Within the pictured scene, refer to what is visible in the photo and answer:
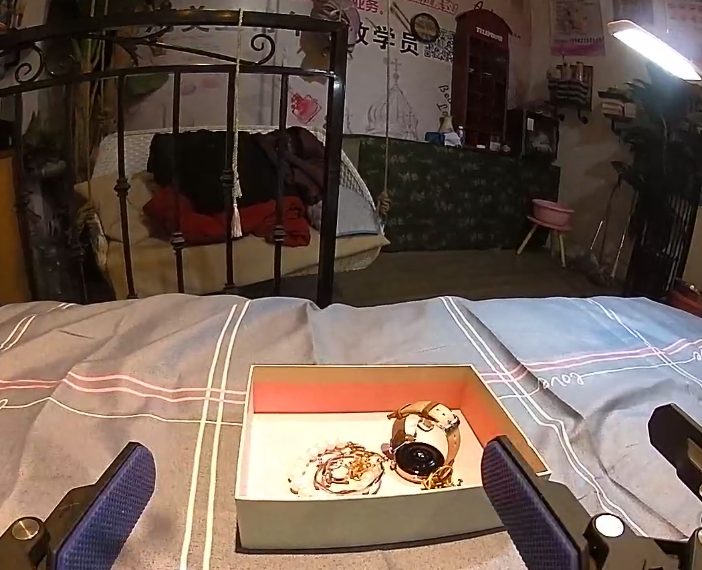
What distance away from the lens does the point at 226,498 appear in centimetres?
24.0

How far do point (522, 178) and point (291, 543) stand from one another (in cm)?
315.1

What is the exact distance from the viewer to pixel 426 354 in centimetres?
45.7

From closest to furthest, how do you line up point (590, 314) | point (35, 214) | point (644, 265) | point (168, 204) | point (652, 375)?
point (652, 375) → point (590, 314) → point (168, 204) → point (35, 214) → point (644, 265)

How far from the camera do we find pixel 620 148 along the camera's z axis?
246.4cm

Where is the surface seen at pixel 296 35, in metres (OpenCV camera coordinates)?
(-0.316, -1.633, 2.300)

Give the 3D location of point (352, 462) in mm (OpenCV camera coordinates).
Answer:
(3, 132, 289)

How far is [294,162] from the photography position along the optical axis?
1607 millimetres

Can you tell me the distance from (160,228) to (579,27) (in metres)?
3.466

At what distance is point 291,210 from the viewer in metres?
1.493

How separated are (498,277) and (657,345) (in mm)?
1903

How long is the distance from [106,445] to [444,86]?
3199 mm

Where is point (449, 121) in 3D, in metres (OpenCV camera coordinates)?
(0.767, -1.261, 2.936)

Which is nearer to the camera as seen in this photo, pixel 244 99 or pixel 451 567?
pixel 451 567

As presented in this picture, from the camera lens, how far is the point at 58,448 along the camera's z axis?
0.775 feet

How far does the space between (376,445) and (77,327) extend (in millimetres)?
366

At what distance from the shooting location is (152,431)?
286 millimetres

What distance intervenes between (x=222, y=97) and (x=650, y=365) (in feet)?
8.010

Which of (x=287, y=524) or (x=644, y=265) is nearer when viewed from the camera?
(x=287, y=524)

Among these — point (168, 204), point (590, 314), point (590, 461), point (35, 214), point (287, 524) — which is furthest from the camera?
point (35, 214)

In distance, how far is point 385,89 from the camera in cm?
267.2

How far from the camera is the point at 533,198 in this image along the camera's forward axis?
2.963 meters

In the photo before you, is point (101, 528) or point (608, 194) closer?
point (101, 528)
